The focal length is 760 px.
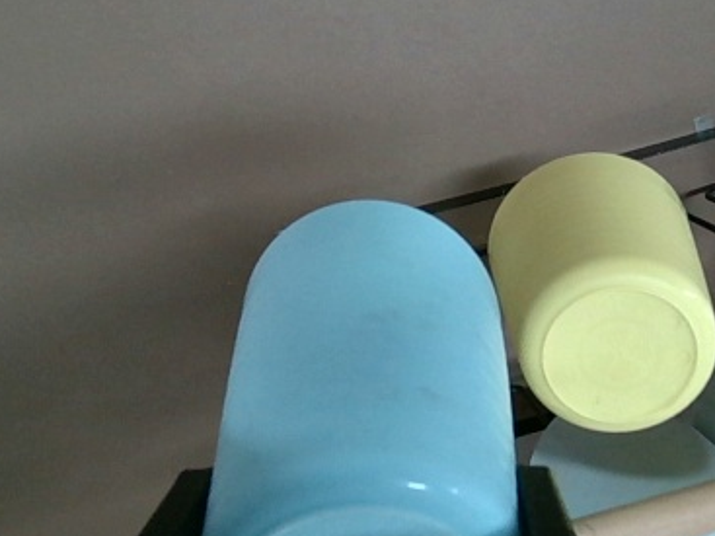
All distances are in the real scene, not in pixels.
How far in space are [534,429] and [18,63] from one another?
29.9 cm

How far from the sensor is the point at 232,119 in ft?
1.127

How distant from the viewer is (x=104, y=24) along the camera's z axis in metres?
0.328

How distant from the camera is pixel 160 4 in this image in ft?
1.070

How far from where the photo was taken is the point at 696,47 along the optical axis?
342 millimetres

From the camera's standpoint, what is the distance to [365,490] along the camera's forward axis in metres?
0.119

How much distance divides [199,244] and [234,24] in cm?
10.3

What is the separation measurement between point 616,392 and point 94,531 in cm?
29.9

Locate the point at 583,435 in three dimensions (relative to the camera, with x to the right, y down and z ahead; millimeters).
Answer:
(88, 65, 291)

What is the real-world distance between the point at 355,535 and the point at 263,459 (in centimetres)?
2.0

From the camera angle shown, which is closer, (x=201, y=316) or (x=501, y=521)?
(x=501, y=521)

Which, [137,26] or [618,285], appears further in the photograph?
[137,26]

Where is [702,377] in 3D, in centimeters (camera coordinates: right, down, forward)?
(9.8, 3.1, 21.0)

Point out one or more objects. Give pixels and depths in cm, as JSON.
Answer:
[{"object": "blue cup", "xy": [365, 462], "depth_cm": 12.1}]

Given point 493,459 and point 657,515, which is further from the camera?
point 657,515

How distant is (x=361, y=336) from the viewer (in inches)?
5.68

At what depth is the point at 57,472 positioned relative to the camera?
0.394 meters

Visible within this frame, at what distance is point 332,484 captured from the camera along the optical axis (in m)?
0.120
